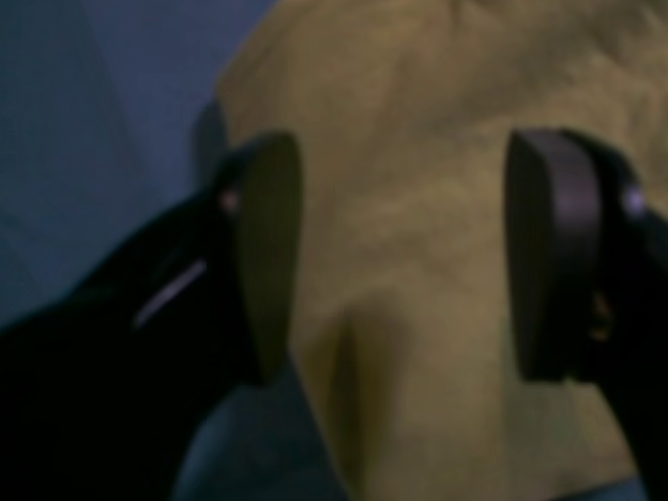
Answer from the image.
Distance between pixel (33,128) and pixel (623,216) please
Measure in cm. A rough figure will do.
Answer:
23 cm
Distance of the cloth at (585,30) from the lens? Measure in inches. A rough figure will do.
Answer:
6 in
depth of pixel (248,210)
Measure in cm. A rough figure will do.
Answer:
9 cm
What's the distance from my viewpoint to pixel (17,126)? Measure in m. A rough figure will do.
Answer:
0.24 m
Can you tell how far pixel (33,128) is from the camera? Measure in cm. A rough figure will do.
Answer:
24 cm
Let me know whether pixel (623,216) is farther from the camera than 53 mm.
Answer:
yes
